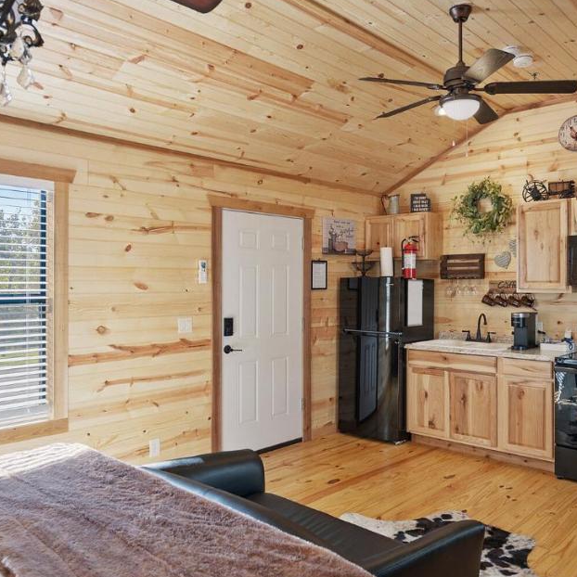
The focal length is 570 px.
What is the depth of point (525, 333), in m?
4.660
